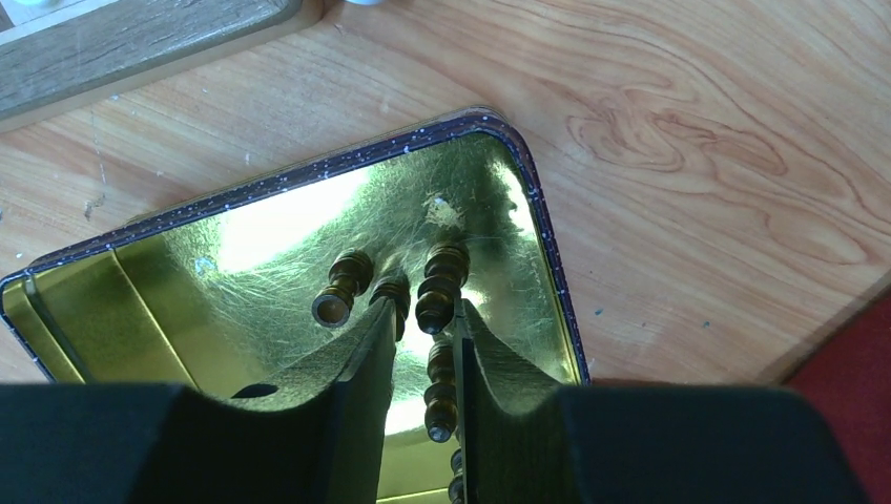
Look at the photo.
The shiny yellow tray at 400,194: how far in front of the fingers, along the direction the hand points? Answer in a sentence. Looking down the gripper's axis, the fingertips are behind the shiny yellow tray at 400,194 by 3.2 cm.
